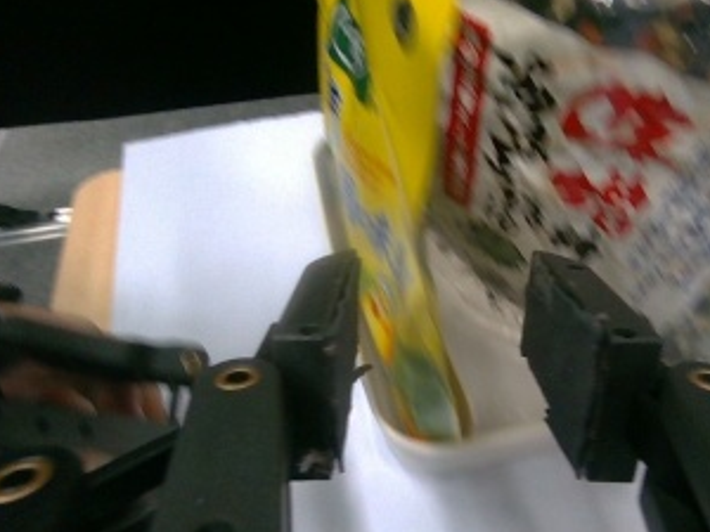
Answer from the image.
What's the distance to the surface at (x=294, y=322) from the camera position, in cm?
7.7

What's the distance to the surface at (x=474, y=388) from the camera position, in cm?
24.7

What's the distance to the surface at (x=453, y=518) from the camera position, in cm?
21.2

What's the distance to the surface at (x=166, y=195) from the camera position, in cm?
35.4

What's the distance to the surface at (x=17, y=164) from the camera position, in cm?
143.9

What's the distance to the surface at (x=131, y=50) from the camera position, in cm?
122.2

